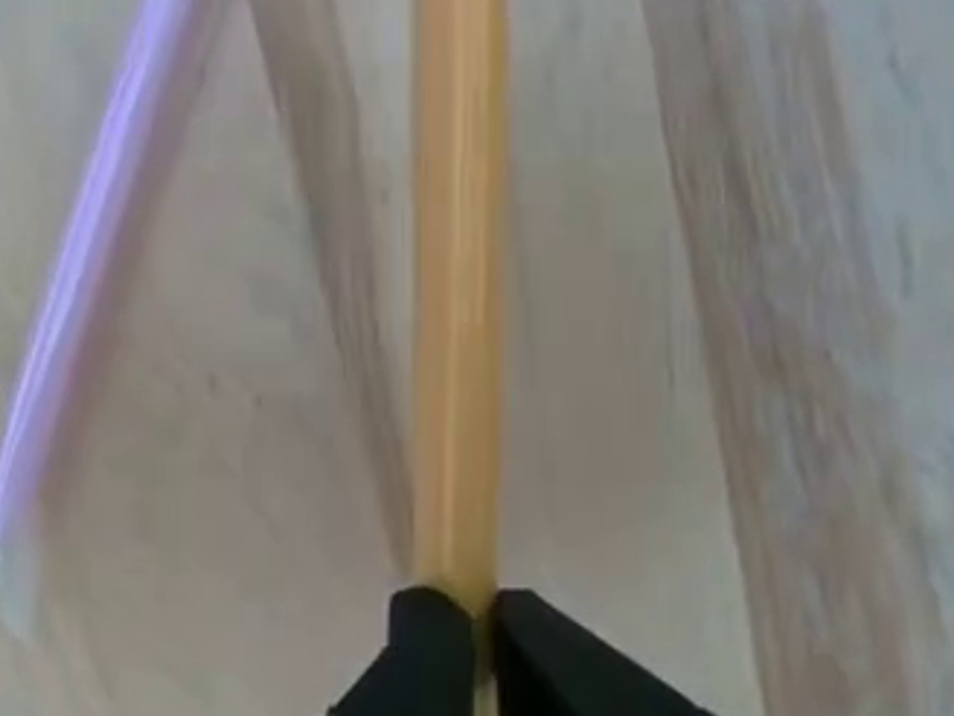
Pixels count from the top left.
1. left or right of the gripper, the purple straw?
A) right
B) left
B) left
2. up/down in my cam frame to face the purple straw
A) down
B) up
B) up
